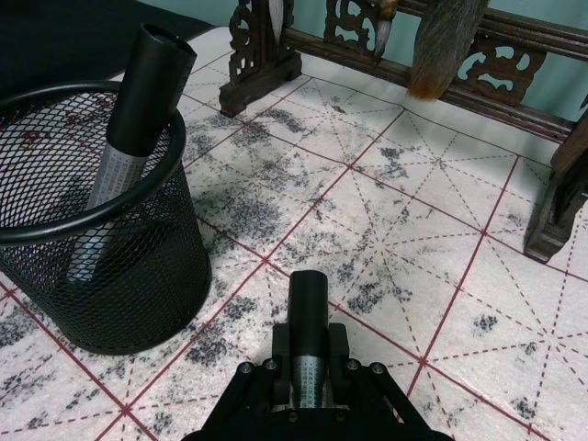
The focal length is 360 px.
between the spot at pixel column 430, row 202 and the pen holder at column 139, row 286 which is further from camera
the spot at pixel column 430, row 202
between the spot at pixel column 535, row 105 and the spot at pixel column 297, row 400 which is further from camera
the spot at pixel column 535, row 105
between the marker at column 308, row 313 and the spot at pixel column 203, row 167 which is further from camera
the spot at pixel column 203, row 167
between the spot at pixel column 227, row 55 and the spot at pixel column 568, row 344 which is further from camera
the spot at pixel column 227, row 55
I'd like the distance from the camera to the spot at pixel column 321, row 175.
around 10.3 inches
